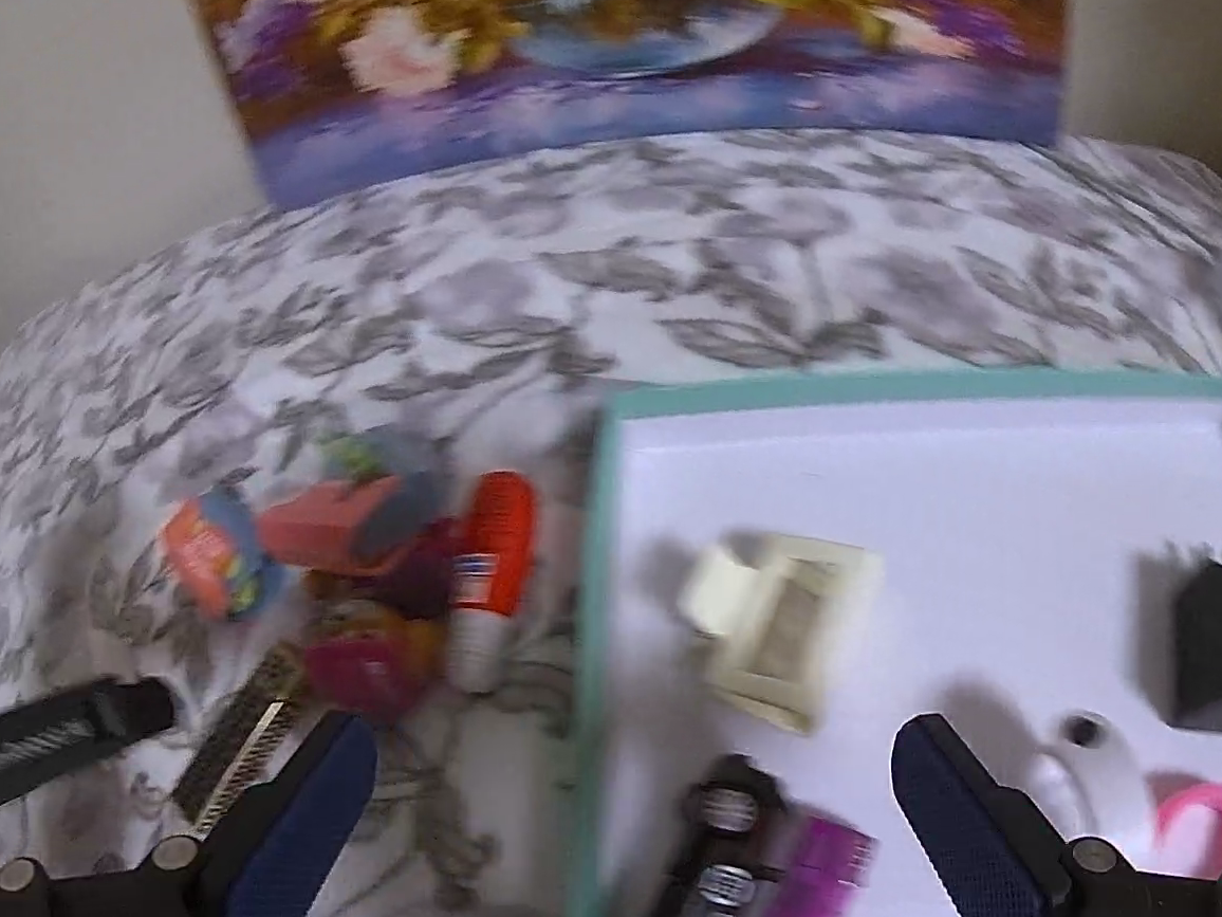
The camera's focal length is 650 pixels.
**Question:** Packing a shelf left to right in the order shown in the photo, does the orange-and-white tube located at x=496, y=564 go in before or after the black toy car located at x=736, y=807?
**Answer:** before

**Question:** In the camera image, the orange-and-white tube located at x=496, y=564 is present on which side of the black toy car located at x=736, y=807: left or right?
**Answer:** left

